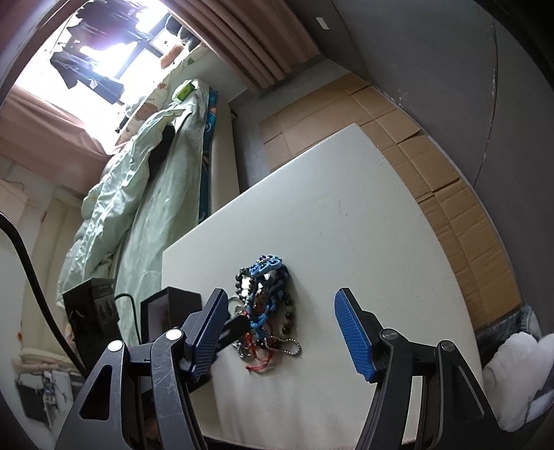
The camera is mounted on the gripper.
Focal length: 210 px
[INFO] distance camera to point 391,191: 8 inches
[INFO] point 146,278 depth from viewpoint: 17 inches
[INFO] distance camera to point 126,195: 25 inches
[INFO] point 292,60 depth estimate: 44 inches
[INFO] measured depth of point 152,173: 27 inches
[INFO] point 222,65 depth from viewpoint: 45 inches
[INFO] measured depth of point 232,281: 11 inches
